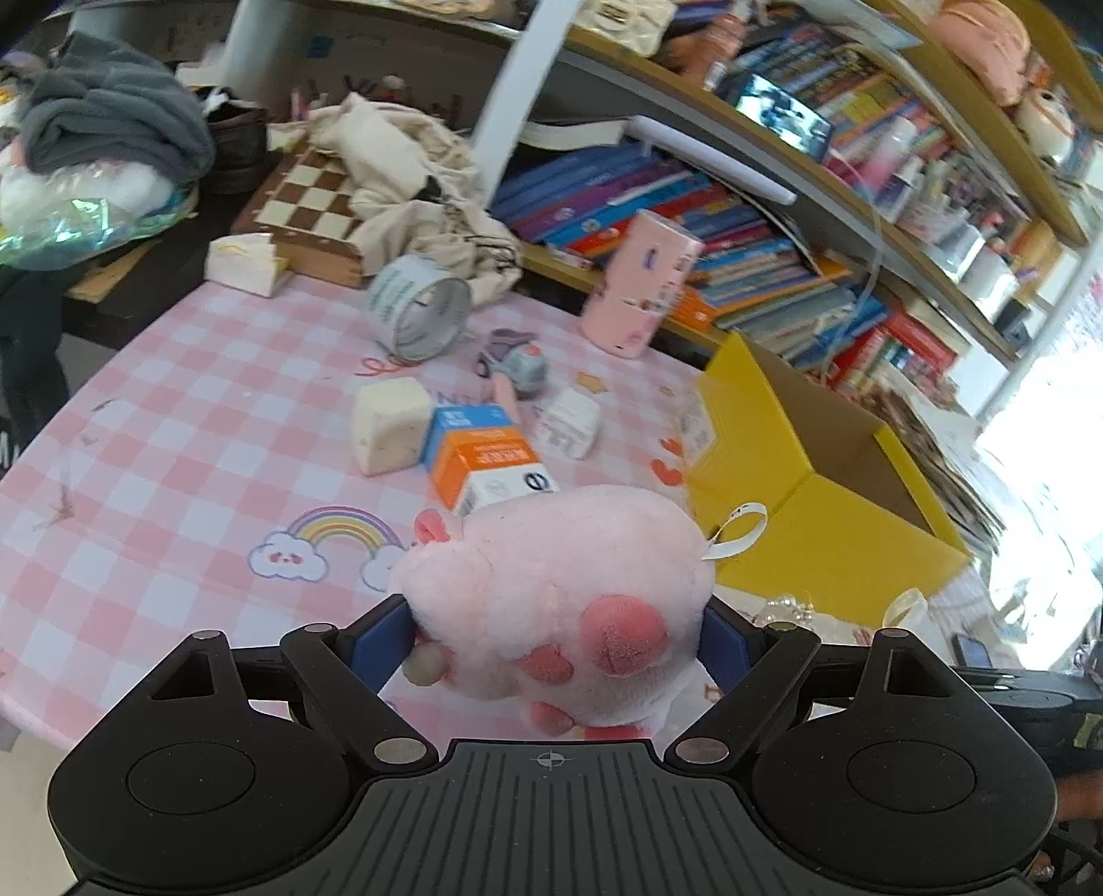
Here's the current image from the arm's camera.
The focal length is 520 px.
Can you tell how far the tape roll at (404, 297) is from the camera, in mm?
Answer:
Roughly 356 mm
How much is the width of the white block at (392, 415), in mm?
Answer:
Roughly 48 mm
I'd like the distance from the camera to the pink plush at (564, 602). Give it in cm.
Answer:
Roughly 11.9 cm
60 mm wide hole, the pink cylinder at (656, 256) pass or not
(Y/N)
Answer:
N
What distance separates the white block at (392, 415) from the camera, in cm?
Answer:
Roughly 28.5 cm
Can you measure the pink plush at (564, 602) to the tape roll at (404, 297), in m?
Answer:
Roughly 0.309 m
